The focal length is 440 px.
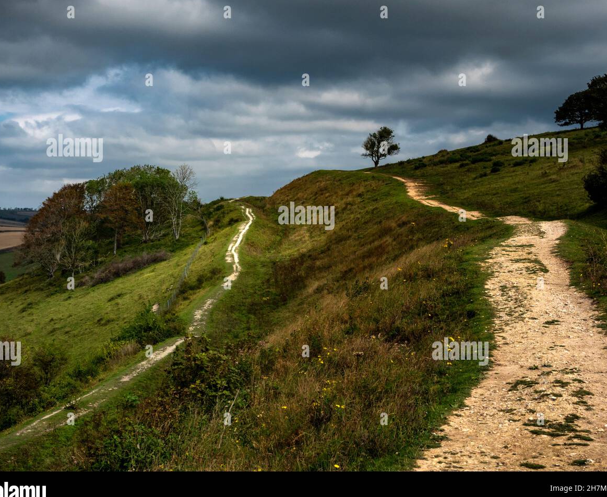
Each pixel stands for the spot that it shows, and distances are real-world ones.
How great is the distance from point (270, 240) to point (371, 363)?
38.5 m

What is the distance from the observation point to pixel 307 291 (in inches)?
1130

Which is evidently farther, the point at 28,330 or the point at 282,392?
the point at 28,330

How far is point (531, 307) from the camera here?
13.2m

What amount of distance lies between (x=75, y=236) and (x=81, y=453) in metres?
67.5

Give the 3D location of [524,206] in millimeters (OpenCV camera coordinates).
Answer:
(14738, -2792, 29217)

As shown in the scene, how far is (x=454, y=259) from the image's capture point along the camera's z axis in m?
19.4

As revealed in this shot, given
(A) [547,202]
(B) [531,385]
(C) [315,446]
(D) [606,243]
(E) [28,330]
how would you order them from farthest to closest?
(E) [28,330], (A) [547,202], (D) [606,243], (B) [531,385], (C) [315,446]

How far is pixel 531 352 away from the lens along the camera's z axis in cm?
1061

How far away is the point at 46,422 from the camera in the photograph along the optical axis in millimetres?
12624

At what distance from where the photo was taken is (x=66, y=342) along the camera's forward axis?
32.3 meters

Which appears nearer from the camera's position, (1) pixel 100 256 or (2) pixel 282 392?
(2) pixel 282 392

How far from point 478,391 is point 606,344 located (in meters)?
3.58

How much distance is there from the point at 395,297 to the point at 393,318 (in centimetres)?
204

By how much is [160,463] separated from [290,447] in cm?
226

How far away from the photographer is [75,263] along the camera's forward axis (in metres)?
66.9

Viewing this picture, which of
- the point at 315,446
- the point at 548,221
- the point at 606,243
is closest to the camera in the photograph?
the point at 315,446

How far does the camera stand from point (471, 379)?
31.8 ft

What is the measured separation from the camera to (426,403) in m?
8.89

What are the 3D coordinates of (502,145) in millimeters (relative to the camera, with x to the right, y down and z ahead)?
(32470, -16882, 71307)

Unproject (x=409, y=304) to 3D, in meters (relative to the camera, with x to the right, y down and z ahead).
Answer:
(3.78, 2.00, 15.64)

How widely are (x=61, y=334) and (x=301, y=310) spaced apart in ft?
70.3

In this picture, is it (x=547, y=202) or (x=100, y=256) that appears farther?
(x=100, y=256)
